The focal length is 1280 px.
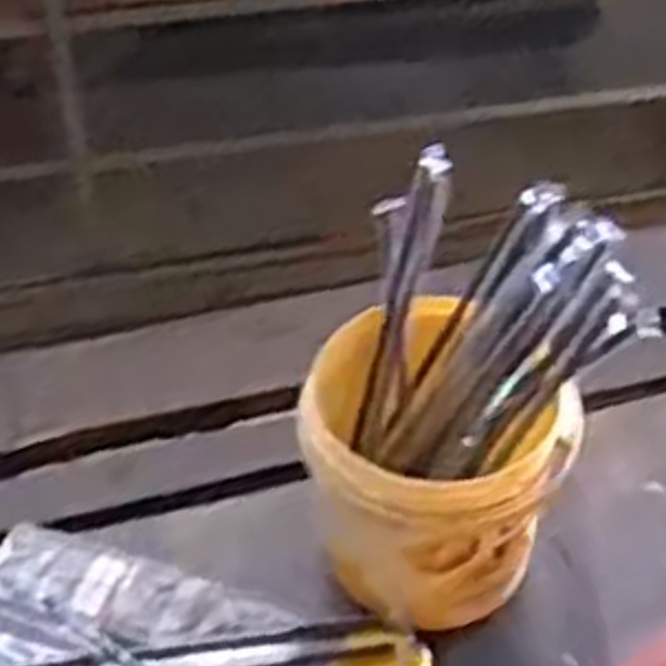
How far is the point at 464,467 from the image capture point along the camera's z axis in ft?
2.067

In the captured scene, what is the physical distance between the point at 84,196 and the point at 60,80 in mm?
180

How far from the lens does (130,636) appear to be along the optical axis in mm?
637

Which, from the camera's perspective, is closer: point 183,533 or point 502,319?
point 502,319

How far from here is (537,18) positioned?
2.273 metres

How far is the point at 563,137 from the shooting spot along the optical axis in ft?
6.511

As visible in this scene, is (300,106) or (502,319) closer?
(502,319)

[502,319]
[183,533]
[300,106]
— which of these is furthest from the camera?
[300,106]

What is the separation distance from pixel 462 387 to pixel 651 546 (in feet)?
0.482

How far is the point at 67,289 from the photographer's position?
1919mm

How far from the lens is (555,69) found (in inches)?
90.21

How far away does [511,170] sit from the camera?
6.572ft

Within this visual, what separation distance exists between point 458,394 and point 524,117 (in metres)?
1.421

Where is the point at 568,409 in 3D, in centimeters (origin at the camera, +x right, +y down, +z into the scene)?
(11.3, 3.7, 61.1)

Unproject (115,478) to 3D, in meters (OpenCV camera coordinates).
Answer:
(-0.120, 0.080, 0.734)

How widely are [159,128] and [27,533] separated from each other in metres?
1.591

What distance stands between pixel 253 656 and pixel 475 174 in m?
1.458

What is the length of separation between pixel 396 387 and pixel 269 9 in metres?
1.711

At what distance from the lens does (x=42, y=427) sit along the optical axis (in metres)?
0.732

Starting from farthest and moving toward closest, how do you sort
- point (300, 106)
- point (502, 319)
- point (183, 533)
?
1. point (300, 106)
2. point (183, 533)
3. point (502, 319)

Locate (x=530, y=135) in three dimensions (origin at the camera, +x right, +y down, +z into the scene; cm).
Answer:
(31.3, -31.3, 199.2)

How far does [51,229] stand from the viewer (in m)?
1.875
